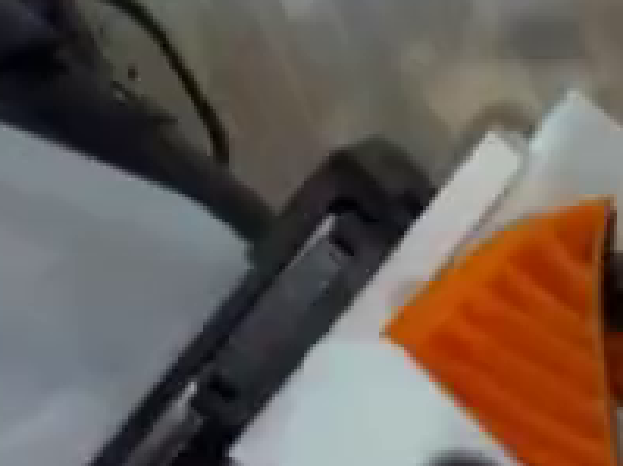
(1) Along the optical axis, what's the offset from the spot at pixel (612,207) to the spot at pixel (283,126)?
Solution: 20.7 centimeters
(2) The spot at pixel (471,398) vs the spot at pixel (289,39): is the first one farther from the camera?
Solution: nope
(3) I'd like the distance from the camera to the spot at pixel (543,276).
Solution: 17.4 centimeters
